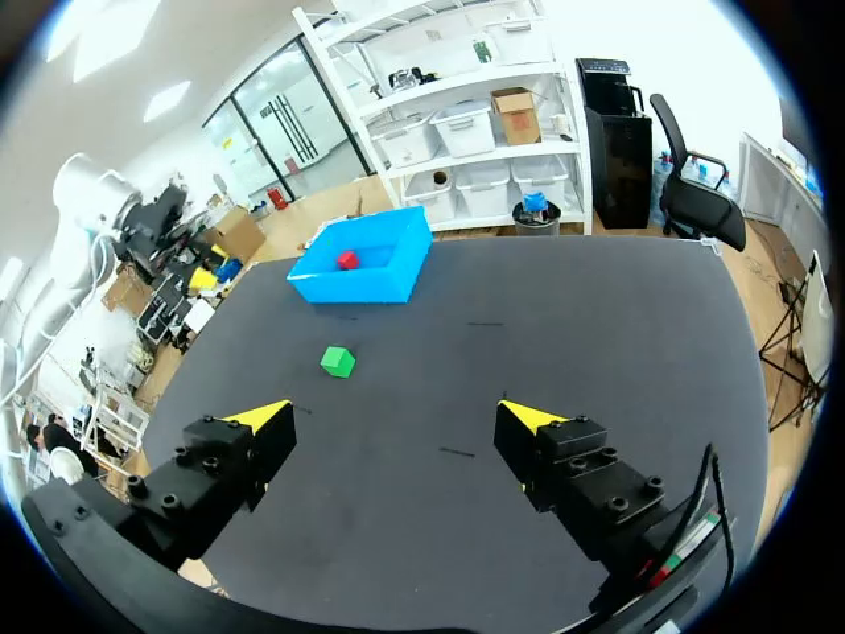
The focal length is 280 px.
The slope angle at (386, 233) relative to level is 85 deg.
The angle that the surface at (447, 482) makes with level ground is 0 deg.
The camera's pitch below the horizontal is 45 deg.
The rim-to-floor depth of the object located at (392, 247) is 2.7 inches.
